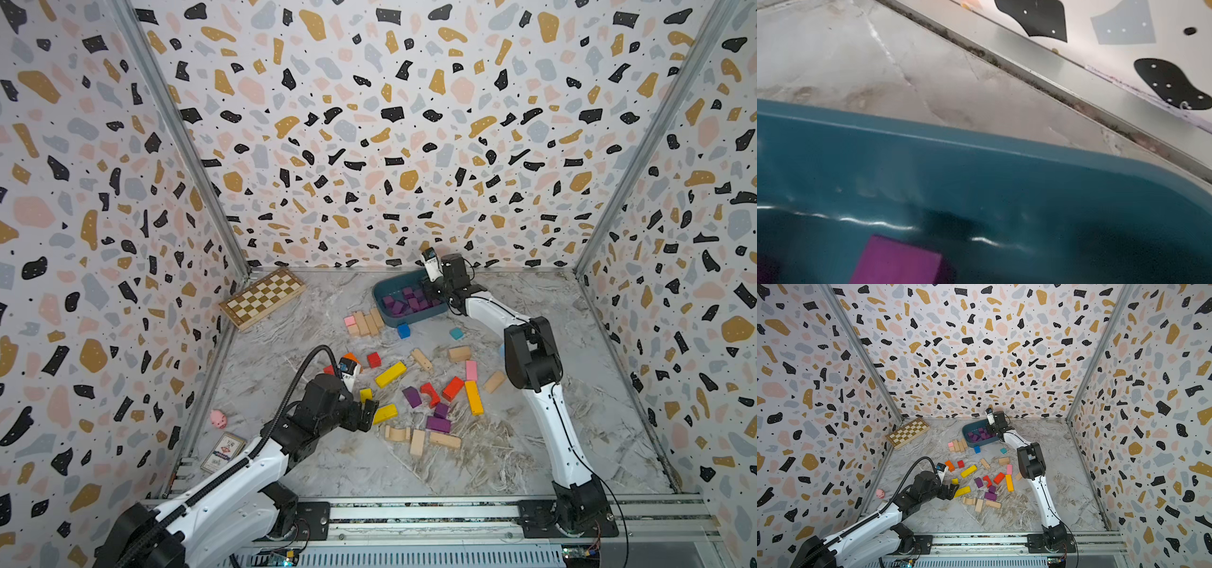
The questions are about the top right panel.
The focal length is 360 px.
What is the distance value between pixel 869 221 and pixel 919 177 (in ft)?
0.157

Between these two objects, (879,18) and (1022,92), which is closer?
(1022,92)

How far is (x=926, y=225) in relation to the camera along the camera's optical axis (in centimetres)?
16.8

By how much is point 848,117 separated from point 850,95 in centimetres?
9.2

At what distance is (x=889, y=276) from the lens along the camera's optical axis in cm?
14.0

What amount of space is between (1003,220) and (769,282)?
0.318 ft

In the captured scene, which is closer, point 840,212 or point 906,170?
point 906,170

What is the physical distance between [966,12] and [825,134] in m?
0.160

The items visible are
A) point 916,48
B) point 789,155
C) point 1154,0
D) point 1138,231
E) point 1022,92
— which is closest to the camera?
point 1138,231

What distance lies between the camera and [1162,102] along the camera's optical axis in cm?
21.2

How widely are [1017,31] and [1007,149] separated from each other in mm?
156

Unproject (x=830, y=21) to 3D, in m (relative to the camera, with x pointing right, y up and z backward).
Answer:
(-0.096, 0.073, -0.245)

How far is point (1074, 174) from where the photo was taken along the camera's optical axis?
0.116 metres

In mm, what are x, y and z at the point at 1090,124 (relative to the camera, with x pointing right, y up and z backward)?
(59, 9, -192)

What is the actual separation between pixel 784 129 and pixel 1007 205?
0.081 metres

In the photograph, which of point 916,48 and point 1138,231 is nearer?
point 1138,231

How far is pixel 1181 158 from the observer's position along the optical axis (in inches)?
7.85

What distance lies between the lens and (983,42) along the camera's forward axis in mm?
251

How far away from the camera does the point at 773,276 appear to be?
16.7 cm

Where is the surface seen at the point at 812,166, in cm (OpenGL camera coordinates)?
(-6.4, -0.8, -15.2)

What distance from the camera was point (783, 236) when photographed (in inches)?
7.00

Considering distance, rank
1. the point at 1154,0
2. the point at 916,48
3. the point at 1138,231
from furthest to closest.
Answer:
the point at 916,48
the point at 1154,0
the point at 1138,231

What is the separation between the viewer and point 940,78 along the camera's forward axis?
216 millimetres
